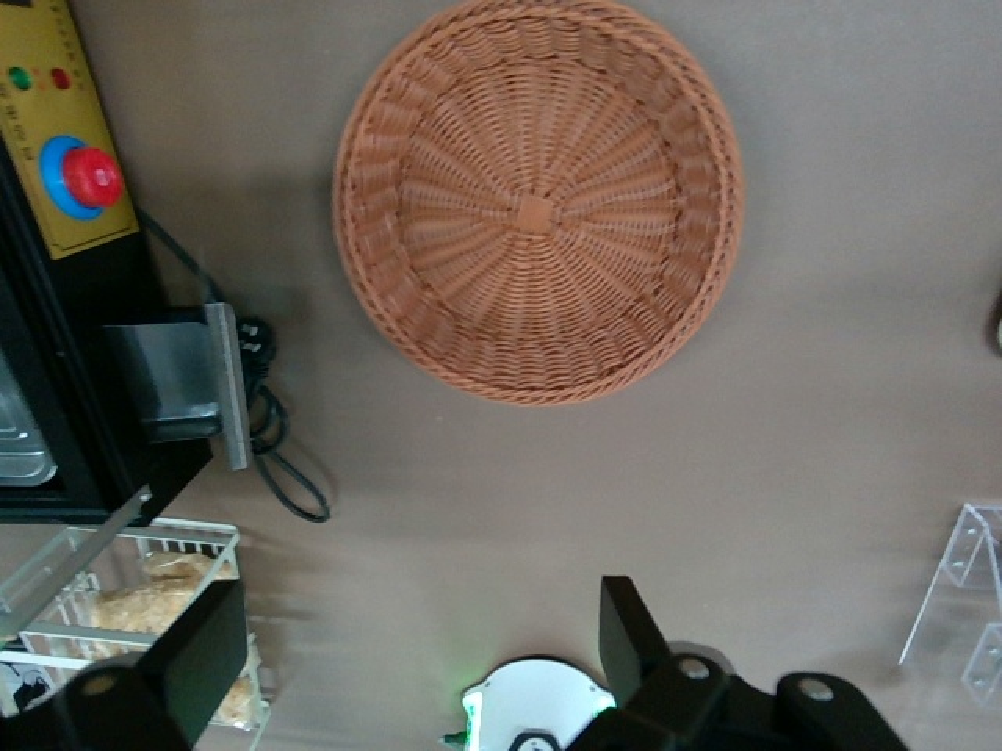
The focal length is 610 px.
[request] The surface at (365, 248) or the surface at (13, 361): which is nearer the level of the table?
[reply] The surface at (365, 248)
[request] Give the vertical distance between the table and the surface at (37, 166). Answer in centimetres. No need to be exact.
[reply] 9 cm
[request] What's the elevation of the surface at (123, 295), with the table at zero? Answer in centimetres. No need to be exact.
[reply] 5 cm
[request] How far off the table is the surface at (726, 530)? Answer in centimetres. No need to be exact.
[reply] 0 cm
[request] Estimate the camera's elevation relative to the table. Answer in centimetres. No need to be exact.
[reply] 50 cm
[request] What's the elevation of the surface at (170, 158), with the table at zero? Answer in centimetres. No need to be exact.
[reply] 0 cm
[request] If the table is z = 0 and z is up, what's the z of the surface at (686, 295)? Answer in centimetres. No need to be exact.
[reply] 4 cm
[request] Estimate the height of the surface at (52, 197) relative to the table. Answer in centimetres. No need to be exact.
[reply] 9 cm
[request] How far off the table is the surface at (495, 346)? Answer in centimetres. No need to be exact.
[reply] 2 cm
